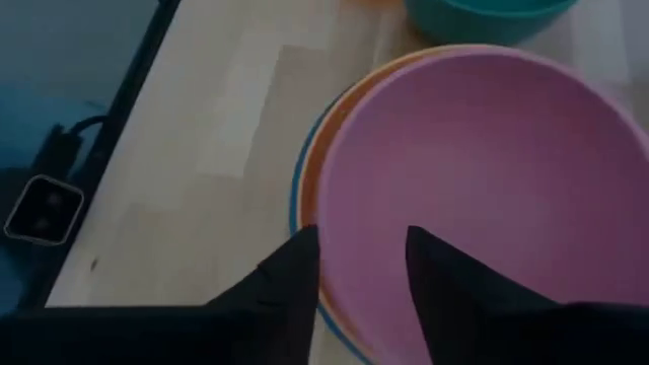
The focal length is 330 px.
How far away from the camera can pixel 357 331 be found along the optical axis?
13.2 cm

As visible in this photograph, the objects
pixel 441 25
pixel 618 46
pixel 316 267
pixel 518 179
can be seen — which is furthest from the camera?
pixel 618 46

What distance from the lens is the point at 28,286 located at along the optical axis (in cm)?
24.1

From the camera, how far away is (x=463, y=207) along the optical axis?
20.3 centimetres

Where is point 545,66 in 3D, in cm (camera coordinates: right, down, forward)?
(11.1, -6.0, 16.6)

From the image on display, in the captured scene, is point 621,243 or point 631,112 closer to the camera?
point 621,243

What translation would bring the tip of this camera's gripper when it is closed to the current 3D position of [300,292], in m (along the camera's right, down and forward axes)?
(-0.016, 0.006, -0.035)

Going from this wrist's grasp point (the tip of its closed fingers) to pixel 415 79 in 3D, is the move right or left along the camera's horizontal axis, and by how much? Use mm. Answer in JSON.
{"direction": "right", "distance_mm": 37}

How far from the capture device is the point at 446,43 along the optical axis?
0.263 m

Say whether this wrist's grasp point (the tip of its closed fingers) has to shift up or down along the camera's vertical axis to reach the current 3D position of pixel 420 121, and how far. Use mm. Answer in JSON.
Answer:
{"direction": "up", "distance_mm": 56}

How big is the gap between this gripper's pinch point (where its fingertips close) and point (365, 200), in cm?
7.8

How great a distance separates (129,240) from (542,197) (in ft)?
0.934

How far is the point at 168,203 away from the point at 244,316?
0.799ft

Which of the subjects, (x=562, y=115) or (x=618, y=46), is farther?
(x=618, y=46)

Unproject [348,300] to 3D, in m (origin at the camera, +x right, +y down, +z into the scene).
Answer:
(0.009, 0.049, 0.138)

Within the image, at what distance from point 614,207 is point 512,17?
0.133 meters

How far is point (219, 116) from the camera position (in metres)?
0.284

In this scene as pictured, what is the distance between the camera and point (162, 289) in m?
0.236

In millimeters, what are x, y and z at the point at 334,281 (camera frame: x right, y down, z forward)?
(3, 41, 139)

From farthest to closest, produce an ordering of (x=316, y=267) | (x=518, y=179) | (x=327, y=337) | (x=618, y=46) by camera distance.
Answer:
1. (x=618, y=46)
2. (x=327, y=337)
3. (x=518, y=179)
4. (x=316, y=267)

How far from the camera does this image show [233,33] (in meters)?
0.315

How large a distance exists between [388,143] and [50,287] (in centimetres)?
26.4

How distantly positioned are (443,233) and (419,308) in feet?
0.395

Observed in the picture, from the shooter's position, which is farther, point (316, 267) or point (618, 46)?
point (618, 46)

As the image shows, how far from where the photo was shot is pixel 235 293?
0.211ft

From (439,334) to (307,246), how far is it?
0.038 metres

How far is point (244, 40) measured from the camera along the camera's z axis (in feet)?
1.021
